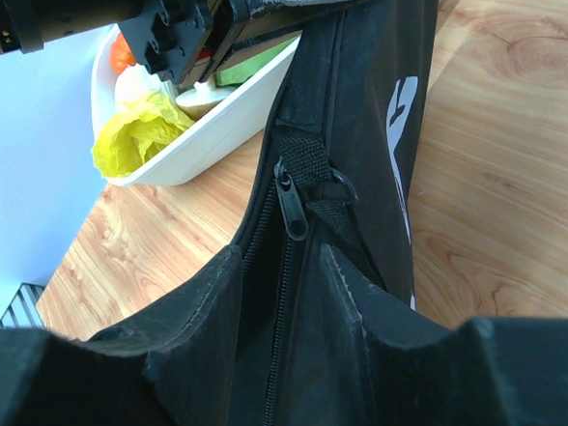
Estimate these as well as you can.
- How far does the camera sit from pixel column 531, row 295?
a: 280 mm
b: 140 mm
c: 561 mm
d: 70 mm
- a
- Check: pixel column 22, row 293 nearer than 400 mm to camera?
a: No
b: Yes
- a
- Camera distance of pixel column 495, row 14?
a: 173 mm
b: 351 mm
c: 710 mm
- b
